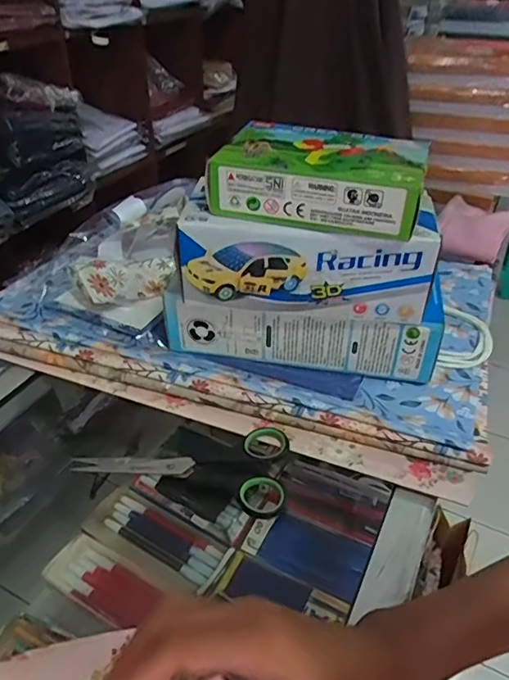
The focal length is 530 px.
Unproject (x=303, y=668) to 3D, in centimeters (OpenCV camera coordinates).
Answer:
(2.1, 13.8, 22.3)

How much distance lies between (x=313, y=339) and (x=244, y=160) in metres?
0.162

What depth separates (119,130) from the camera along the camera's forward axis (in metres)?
1.263

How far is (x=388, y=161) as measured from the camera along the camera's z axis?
1.203 ft

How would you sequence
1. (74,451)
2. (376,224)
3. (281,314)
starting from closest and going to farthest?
(376,224) < (281,314) < (74,451)

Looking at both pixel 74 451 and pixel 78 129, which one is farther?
pixel 74 451

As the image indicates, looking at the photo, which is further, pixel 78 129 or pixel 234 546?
pixel 78 129

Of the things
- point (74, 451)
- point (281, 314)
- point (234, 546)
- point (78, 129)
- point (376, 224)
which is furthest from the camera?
point (74, 451)

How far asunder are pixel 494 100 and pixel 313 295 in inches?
19.77

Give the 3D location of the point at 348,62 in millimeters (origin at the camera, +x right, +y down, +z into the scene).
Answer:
(101, -297, 570)

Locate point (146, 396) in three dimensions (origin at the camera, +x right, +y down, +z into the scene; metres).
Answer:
(-0.093, 0.048, 0.454)

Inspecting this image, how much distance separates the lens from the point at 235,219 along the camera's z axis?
1.276 feet

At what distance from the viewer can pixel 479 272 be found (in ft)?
2.014

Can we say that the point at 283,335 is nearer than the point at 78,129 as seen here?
Yes

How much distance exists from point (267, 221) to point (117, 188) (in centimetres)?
93.0

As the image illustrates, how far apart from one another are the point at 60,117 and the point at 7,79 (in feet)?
0.441

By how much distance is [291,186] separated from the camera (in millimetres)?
363

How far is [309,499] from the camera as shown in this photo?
2.010 ft

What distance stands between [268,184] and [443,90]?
611 mm

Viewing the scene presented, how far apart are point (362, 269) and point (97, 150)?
0.998 metres

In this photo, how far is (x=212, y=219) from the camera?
0.393m

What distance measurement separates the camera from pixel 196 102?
56.56 inches

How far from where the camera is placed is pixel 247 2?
608 millimetres
